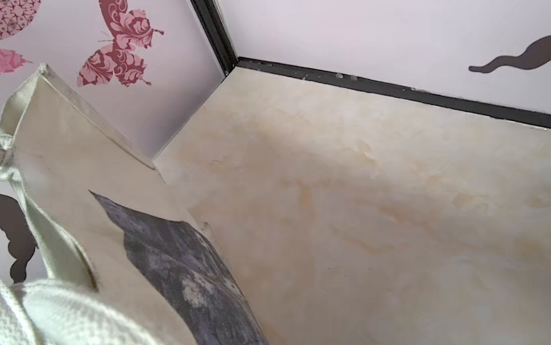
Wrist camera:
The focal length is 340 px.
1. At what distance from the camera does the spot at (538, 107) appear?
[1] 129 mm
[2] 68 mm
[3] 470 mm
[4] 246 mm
3
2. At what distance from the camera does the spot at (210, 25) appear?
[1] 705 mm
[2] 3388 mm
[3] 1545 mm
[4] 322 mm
1
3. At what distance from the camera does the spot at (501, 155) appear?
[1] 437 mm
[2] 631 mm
1
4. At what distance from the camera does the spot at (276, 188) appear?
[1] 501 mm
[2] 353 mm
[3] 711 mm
1
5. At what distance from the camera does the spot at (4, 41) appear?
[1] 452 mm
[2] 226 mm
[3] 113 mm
1
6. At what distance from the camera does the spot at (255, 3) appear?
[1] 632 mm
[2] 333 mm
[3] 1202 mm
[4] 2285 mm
1
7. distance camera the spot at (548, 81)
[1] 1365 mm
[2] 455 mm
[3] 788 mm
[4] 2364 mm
2
